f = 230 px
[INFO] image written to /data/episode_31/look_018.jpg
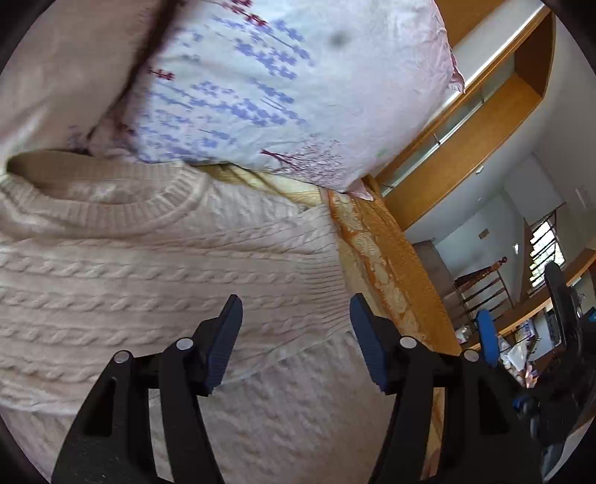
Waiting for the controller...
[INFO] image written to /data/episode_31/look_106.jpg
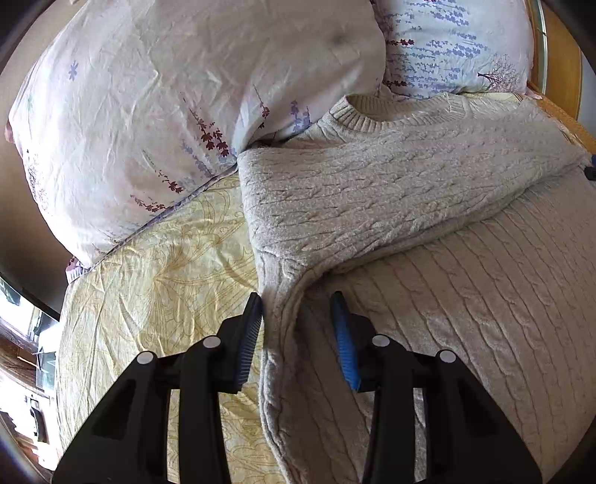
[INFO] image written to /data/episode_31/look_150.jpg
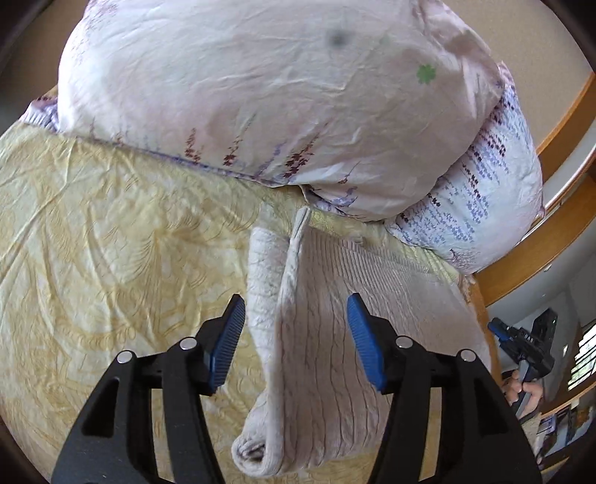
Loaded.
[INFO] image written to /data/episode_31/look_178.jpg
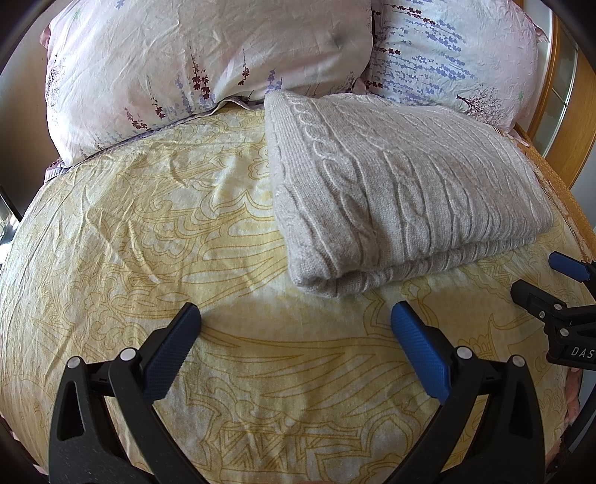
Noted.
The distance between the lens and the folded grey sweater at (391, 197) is 3.6 inches.
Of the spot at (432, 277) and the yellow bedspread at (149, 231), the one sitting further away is the yellow bedspread at (149, 231).
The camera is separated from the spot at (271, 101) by 7.0 inches.
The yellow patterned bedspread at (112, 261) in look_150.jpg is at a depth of 4.8 inches.
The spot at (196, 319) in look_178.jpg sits 4.0 inches from the camera.
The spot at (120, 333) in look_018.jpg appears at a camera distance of 4.0 inches.
